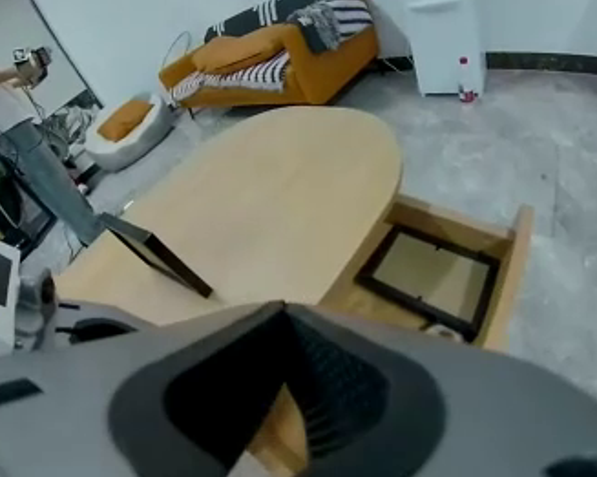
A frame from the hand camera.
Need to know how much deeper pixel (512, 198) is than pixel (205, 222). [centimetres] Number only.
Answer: 27.1
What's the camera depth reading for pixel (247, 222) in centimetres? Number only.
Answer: 37.9
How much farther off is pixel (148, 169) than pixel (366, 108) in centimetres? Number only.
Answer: 61.6
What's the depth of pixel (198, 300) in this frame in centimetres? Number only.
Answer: 32.5
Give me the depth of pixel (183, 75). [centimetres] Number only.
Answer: 191.2
